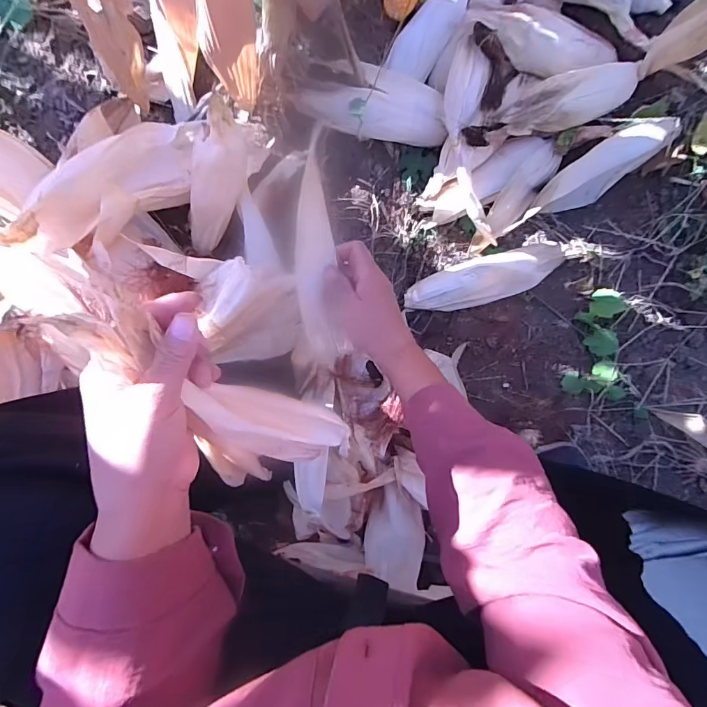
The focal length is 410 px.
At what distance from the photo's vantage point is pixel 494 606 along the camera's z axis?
11.89 inches

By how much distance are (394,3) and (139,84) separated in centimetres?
39.2

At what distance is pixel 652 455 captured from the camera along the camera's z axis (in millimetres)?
628

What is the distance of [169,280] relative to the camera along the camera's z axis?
50.4cm

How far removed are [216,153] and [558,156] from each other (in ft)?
1.618

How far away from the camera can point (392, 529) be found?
0.615 m

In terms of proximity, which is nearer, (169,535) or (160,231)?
(169,535)

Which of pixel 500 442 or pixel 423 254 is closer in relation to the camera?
pixel 500 442

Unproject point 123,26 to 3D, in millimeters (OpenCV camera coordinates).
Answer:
(-215, -306, 387)

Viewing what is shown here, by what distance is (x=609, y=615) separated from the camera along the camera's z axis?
10.52 inches

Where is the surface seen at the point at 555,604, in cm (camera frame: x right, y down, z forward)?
(13.5, 16.8, 27.6)

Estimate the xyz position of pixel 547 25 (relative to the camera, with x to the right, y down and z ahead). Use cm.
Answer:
(26.4, -44.6, 56.3)

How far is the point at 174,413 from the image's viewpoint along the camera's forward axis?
0.241 m

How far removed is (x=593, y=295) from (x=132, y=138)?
2.129ft

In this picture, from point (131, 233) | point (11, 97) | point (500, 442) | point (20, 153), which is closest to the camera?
point (500, 442)

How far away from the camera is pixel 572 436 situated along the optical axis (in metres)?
0.655

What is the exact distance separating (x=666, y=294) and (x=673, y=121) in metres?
0.233

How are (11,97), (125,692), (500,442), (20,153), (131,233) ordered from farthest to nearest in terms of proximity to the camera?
1. (11,97)
2. (131,233)
3. (20,153)
4. (500,442)
5. (125,692)

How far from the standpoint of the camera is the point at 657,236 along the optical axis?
23.54 inches

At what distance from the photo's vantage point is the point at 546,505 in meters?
0.330

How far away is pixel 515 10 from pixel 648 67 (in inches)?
7.98

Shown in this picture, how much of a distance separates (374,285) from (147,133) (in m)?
0.336

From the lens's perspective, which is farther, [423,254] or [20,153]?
[423,254]
